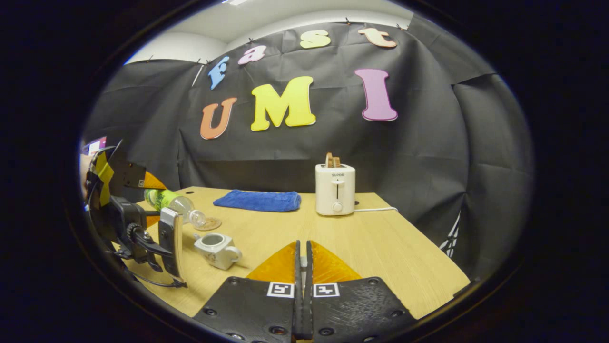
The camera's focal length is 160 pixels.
Give me the direct distance from pixel x=339, y=195 to the lidless teapot at x=216, y=248. I need it in metres. Round it.
0.36
How far into the scene is the wooden table at x=380, y=238, counting from the camera? I need it in metres. Round it.
0.30
Is pixel x=252, y=120 more remote from the camera than pixel x=207, y=268? Yes or no?
Yes
Is the lidless teapot at x=216, y=248 farther from the camera than pixel x=375, y=104, or is it the other way around?
pixel x=375, y=104
Determine whether pixel x=222, y=72 or pixel x=339, y=195 is closer to the camera.
pixel x=339, y=195
please estimate depth for pixel x=278, y=223
I need it in metres. Round it.
0.42
